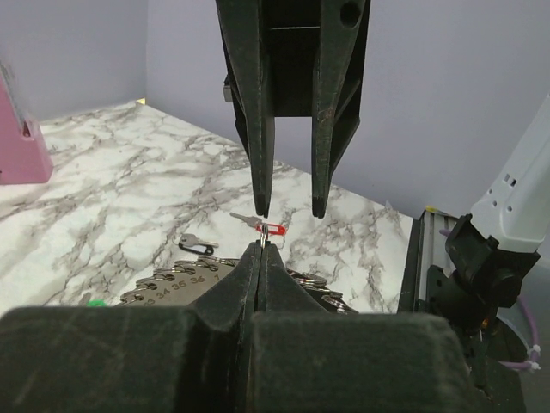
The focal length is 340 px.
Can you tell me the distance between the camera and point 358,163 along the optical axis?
0.733 m

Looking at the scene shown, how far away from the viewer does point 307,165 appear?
30.30 inches

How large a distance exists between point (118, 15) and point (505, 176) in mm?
773

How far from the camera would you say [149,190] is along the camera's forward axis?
538 mm

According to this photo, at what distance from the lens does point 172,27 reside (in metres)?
0.761

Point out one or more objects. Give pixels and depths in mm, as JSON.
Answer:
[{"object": "pink wedge block", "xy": [17, 142], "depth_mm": 452}]

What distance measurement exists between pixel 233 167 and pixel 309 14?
526mm

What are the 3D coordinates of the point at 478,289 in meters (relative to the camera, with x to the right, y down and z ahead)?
(0.234, 0.092, 0.388)

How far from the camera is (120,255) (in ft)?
1.362

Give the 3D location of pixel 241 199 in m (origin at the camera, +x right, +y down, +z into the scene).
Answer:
(-0.063, -0.020, 0.584)

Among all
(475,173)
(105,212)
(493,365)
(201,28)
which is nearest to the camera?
(493,365)

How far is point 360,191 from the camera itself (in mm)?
759

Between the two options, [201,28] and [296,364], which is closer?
[296,364]

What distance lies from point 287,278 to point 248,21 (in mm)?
106

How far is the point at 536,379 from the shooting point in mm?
410

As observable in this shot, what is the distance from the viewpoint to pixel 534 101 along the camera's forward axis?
0.568 metres

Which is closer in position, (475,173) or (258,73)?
(258,73)

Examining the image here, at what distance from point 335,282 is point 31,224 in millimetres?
403
